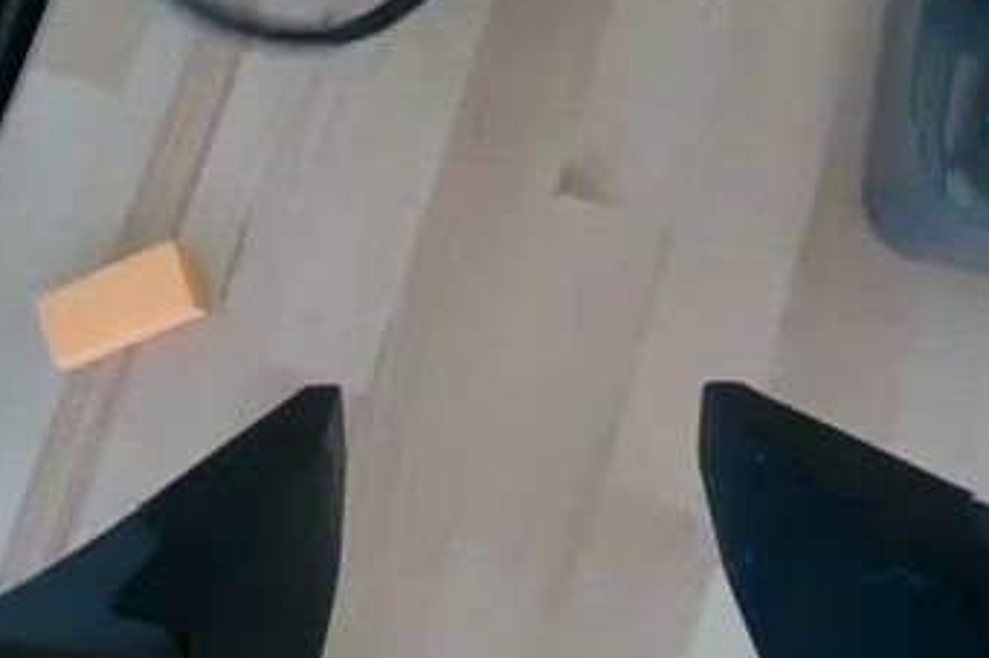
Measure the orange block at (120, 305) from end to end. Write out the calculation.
Real size ≈ 6.8 cm
Endpoints: (44, 338), (196, 273)
Size in pixels = √((196 - 44)² + (338 - 273)²) = 165 px
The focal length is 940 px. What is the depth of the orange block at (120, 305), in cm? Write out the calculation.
Distance from the camera = focal length × real size / size in pixels = 940 × 6.8 / 165 = 38.7 cm
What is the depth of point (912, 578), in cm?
6.6
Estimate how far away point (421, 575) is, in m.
0.354
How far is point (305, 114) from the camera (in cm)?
39.1
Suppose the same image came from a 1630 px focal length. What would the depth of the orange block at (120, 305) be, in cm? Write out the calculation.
Distance from the camera = focal length × real size / size in pixels = 1630 × 6.8 / 165 = 67.2 cm
